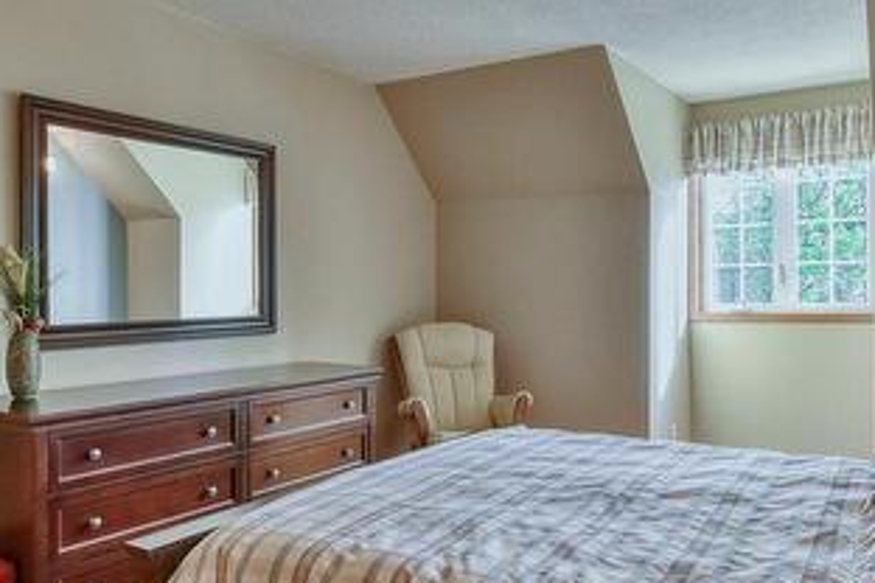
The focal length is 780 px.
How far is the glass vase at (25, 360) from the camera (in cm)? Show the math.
Edges: (22, 326), (22, 402)
Real span ≈ 24.6 cm
Apparent span = 402 − 326 = 76 px
Depth = focal length × real span / apparent span = 780 × 24.6 / 76 = 252.5 cm
